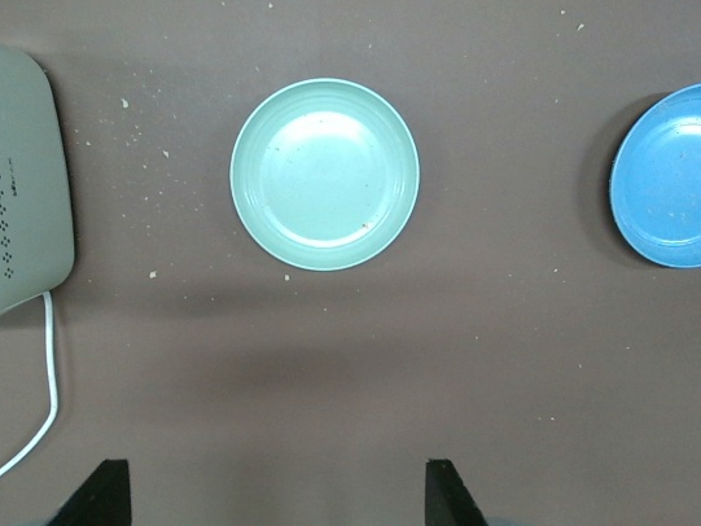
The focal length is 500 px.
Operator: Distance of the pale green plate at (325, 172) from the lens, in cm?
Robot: 54.5
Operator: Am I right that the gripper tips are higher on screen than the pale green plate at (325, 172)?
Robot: no
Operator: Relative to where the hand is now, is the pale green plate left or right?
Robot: right
